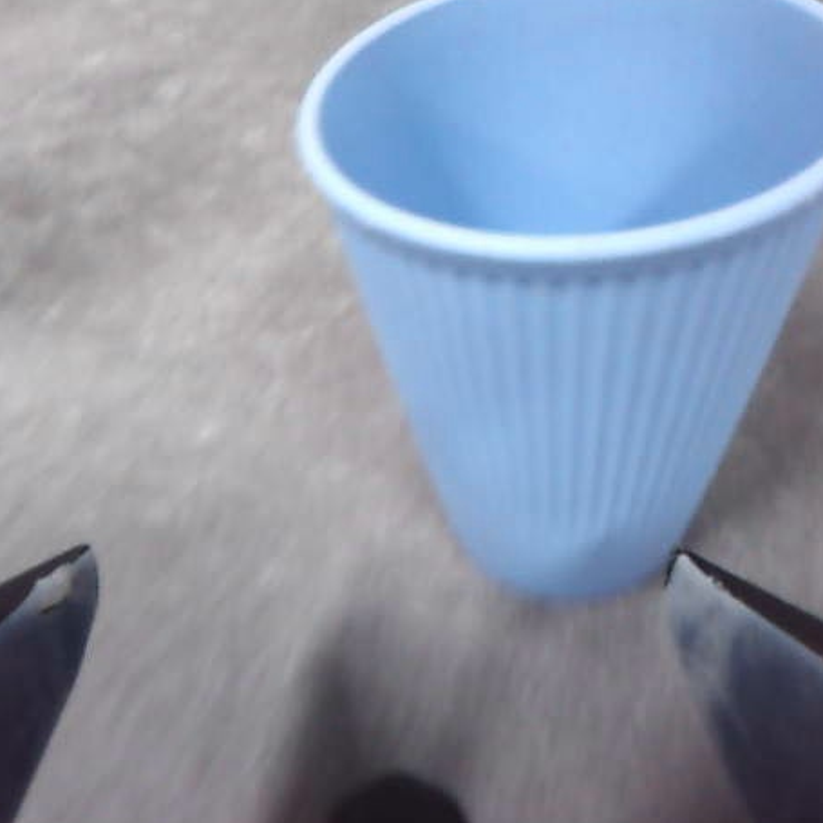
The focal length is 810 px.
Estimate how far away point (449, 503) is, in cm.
18.0
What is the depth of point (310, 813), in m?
0.161
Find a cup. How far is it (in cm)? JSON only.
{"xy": [588, 286], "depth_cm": 10.2}
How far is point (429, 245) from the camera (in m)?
0.106
